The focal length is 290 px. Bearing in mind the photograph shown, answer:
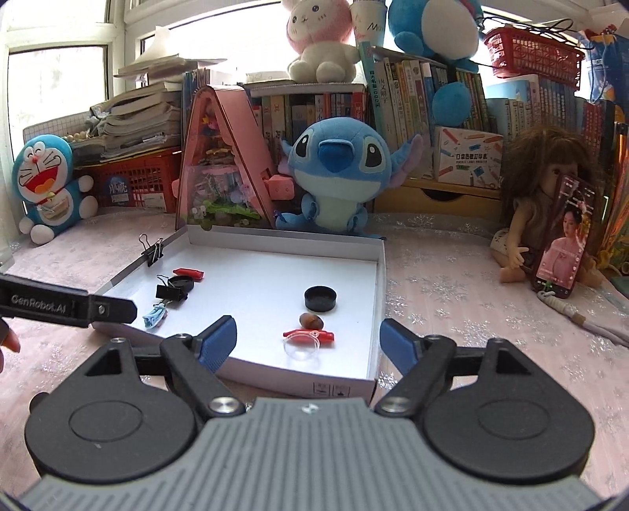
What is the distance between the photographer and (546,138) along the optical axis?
11.18 inches

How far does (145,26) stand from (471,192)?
1002mm

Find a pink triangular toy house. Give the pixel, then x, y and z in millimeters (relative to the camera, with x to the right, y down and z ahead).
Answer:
(224, 165), at (-135, -133, 427)

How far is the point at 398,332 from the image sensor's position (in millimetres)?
111

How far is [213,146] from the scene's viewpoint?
1.374 ft

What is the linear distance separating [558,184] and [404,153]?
9.57 inches

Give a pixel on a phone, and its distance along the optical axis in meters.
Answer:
[562,239], 0.291 meters

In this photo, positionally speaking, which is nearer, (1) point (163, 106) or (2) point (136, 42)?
(1) point (163, 106)

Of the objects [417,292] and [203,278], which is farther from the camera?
[203,278]

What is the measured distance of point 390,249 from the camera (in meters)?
0.423

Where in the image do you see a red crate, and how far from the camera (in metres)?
(138,184), 0.560 metres

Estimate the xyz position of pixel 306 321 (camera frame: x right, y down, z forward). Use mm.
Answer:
(-5, 66, 270)

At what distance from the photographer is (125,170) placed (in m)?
0.550

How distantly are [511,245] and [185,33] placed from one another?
0.926m

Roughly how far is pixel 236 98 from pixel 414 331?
41.4 cm

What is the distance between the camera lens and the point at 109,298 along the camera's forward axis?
0.176 m

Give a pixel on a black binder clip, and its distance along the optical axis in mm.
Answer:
[171, 292], 303 mm

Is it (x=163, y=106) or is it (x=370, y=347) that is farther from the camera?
(x=163, y=106)

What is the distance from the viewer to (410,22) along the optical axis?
0.380m

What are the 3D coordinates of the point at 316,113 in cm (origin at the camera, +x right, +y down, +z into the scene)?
(0.9, -24.9, 49.1)

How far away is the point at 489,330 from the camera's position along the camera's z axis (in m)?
0.263

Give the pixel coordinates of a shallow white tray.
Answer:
(376, 283)

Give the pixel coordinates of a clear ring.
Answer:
[301, 348]
